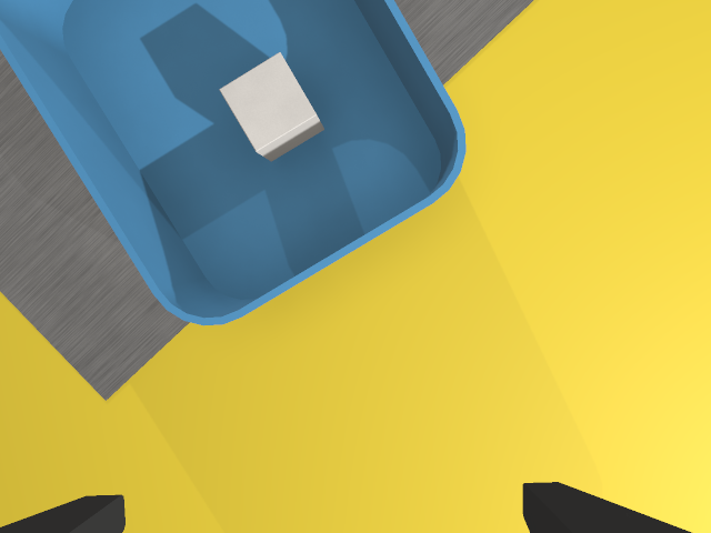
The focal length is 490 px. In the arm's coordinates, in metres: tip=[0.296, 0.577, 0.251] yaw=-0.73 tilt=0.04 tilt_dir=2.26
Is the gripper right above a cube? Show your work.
Cube: at (272, 108)
Spot straight below the gripper: (360, 327)
Error right in the picture ≈ -0.044 m
Error up in the picture ≈ 0.133 m
Picture right, in the arm's axes = (cos(yaw), sin(yaw)) = (cos(-0.73), sin(-0.73)) = (0.745, -0.667)
Picture up, in the arm's axes = (-sin(yaw), cos(yaw)) = (0.667, 0.745)
Move = error right × picture right + error up × picture up = -0.044 × (0.745, -0.667) + 0.133 × (0.667, 0.745) = (0.056, 0.128) m
Target = tip + move = (0.296, 0.577) + (0.056, 0.128) = (0.352, 0.705) m
Length of the move = √(0.056² + 0.128²) = 0.140 m
Lined up (within 0.02 m)? 0.140 ≥ 0.02, so no
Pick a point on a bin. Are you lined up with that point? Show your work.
Bin: at (197, 156)
Spot straight below the gripper: (360, 327)
Error right in the picture ≈ -0.103 m
Error up in the picture ≈ 0.115 m
Picture right, in the arm's axes = (cos(yaw), sin(yaw)) = (cos(-0.73), sin(-0.73)) = (0.745, -0.667)
Picture up, in the arm's axes = (-sin(yaw), cos(yaw)) = (0.667, 0.745)
Move = error right × picture right + error up × picture up = -0.103 × (0.745, -0.667) + 0.115 × (0.667, 0.745) = (0.000, 0.154) m
Target = tip + move = (0.296, 0.577) + (0.000, 0.154) = (0.296, 0.731) m
Length of the move = √(0.000² + 0.154²) = 0.154 m
Lined up (within 0.02 m)? 0.154 ≥ 0.02, so no
